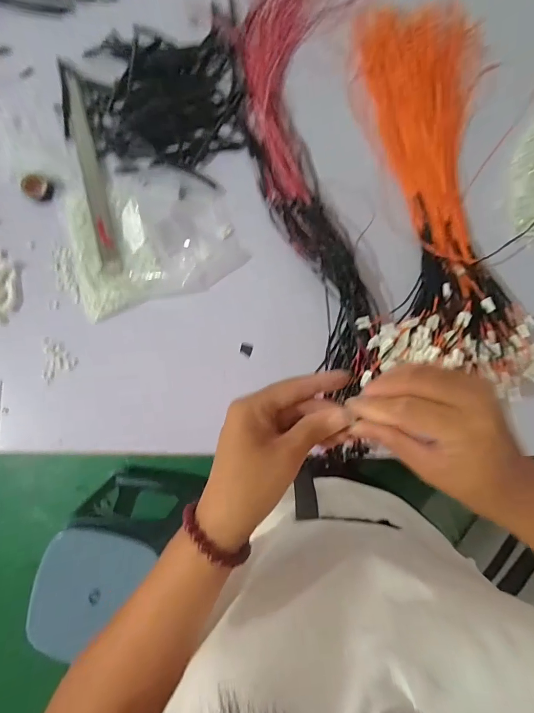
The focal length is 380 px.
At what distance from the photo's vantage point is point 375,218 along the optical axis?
58.8 centimetres

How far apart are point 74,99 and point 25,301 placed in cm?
32.5

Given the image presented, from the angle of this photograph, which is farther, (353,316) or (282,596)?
(353,316)

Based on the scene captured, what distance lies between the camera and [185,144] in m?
0.577

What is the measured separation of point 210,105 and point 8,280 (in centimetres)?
40.5

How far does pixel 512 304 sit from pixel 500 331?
0.142ft

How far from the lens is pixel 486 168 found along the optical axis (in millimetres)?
614

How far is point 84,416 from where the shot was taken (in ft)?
1.790

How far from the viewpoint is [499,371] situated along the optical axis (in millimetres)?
527

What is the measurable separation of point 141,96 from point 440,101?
1.518ft

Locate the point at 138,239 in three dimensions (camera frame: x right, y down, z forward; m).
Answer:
(-0.177, -0.161, 0.519)

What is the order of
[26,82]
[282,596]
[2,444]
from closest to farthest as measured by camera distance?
[282,596]
[2,444]
[26,82]

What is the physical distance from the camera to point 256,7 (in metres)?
0.590

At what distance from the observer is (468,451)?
22.8 centimetres

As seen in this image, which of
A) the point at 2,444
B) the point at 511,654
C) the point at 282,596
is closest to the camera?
the point at 511,654

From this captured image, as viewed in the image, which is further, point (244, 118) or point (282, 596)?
point (244, 118)

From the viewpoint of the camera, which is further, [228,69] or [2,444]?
[228,69]

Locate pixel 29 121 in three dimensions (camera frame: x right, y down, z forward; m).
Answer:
(-0.368, -0.364, 0.580)

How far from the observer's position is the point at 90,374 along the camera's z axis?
0.548 metres

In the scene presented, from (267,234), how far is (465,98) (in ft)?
1.256

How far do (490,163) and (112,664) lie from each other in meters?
0.776

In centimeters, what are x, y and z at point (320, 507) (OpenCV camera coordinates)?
(5.6, 15.8, 39.8)

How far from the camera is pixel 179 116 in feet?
1.890
